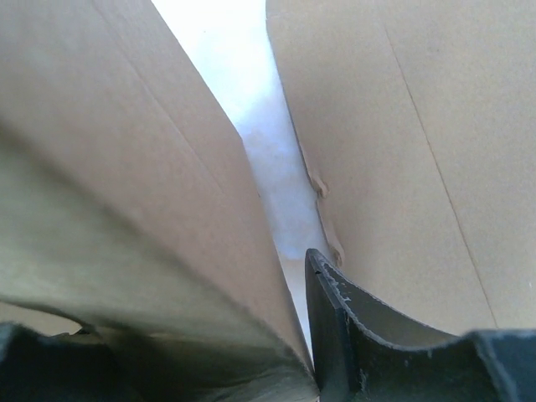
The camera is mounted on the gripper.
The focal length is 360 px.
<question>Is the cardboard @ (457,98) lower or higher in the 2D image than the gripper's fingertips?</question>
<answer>higher</answer>
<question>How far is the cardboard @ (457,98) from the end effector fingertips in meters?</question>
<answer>0.122 m</answer>
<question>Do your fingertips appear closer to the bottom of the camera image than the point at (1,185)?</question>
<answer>yes</answer>
